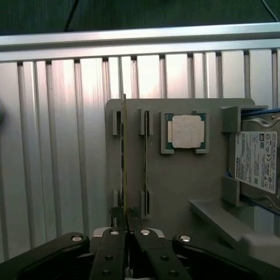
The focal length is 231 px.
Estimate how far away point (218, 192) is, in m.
0.32
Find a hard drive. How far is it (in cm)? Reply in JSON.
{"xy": [258, 161], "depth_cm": 24.6}
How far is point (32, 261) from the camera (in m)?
0.08
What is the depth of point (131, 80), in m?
0.32
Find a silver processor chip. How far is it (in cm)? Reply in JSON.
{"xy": [185, 131], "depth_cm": 30.1}
